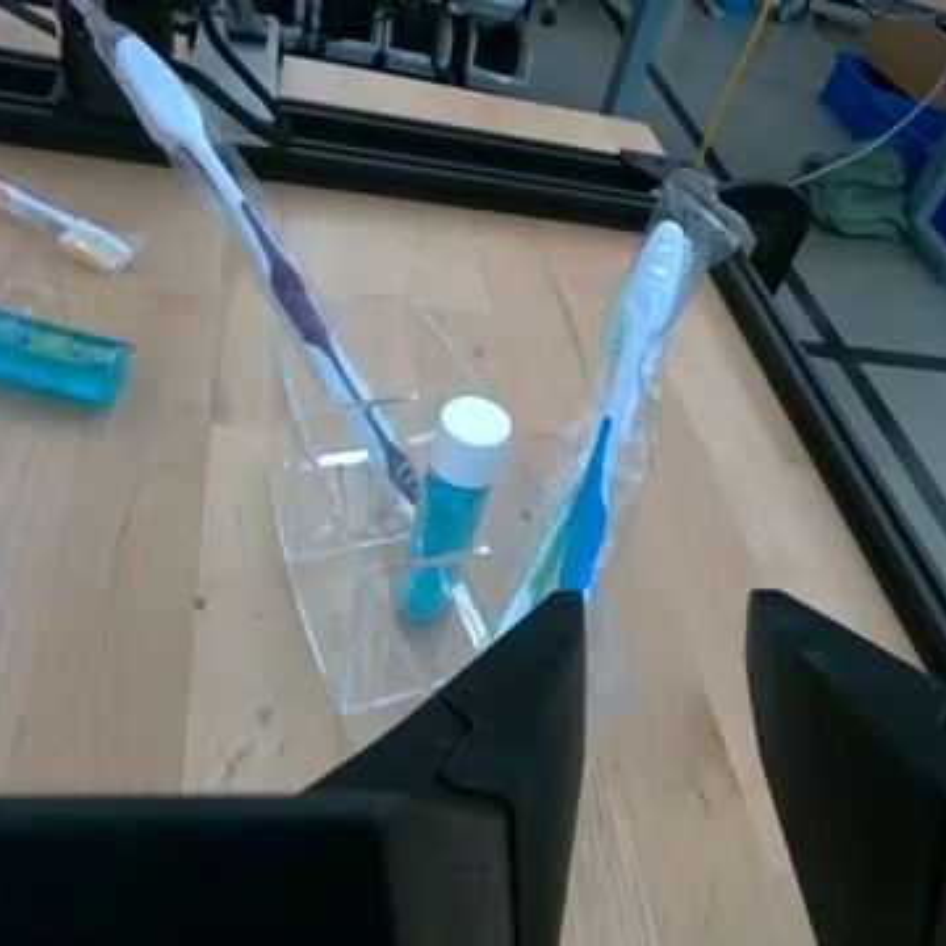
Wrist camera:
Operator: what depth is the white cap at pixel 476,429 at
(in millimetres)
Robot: 260 mm or so.
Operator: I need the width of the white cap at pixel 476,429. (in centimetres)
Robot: Around 2.1 cm, I'd say.
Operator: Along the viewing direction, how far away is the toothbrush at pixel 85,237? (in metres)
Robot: The camera is 0.405 m from the toothbrush at pixel 85,237.
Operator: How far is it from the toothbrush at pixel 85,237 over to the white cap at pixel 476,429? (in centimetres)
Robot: Best guess: 27.2 cm.
